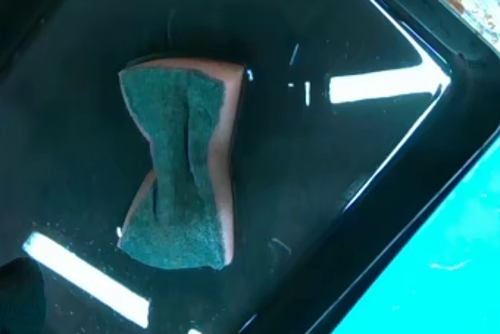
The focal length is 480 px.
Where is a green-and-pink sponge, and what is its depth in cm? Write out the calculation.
Location: (184, 162)
Edge pixels: (176, 268), (181, 60)
Size in the image = sqrt((181 - 176)**2 + (268 - 60)**2) = 208 px
Real size ~ 9.6 cm
Distance from the camera = focal length * real size / size in the image = 480 * 9.6 / 208 = 22.2 cm
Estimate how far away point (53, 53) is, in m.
0.22
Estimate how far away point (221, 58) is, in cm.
22.6
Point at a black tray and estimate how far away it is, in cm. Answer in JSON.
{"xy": [25, 41], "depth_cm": 21.8}
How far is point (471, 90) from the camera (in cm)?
21.9
